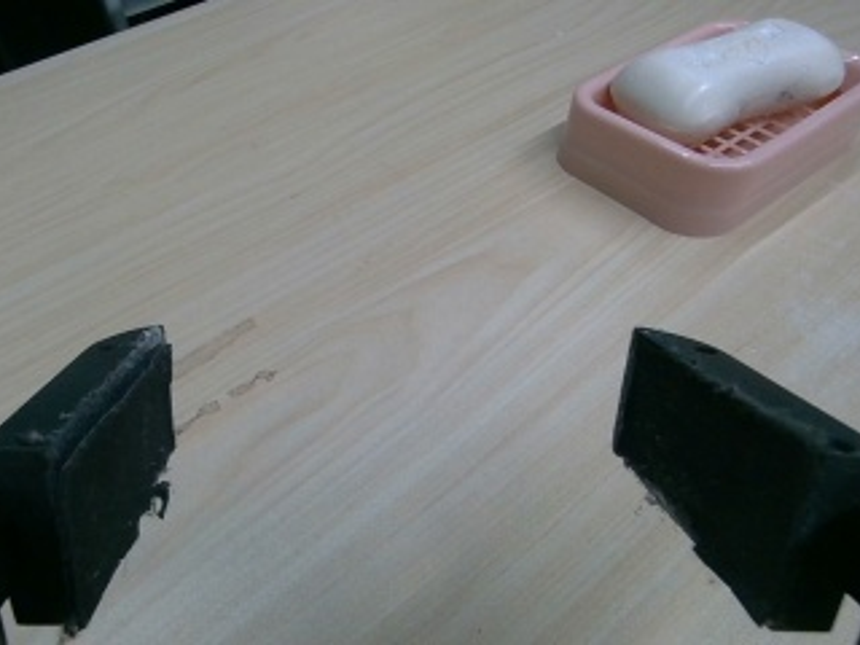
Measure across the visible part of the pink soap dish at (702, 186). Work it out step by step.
Actual span ≈ 12.7 cm
Edge pixels: (560, 155), (849, 141)
Apparent span = √((849 − 560)² + (155 − 141)²) = 289 px
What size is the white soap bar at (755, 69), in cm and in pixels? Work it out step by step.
Actual span ≈ 9.1 cm
Edge pixels: (621, 115), (830, 45)
Apparent span = √((830 − 621)² + (115 − 45)²) = 220 px
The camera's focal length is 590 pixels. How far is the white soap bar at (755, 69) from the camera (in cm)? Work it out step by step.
Depth = focal length × actual span ÷ apparent span = 590 × 9.1 ÷ 220 = 24.4 cm
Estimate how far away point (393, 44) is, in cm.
37.3
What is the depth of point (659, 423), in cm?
8.7
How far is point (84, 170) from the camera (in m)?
0.313
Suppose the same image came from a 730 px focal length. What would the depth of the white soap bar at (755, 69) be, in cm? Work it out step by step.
Depth = focal length × actual span ÷ apparent span = 730 × 9.1 ÷ 220 = 30.2 cm
